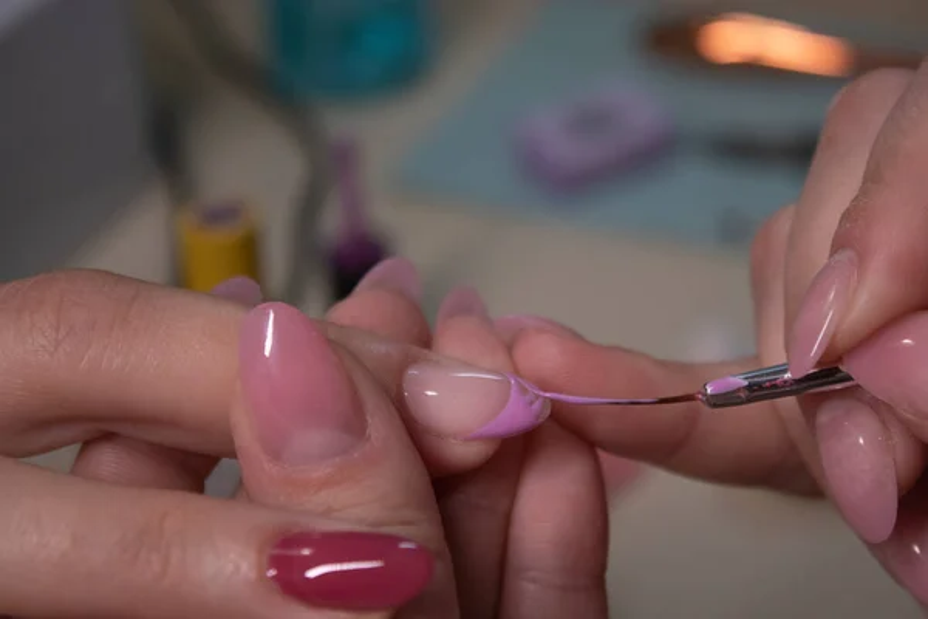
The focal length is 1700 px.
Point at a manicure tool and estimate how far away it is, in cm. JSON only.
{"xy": [736, 389], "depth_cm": 21.2}
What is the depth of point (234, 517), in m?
0.191
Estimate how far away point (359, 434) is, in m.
0.195
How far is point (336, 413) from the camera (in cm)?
19.3
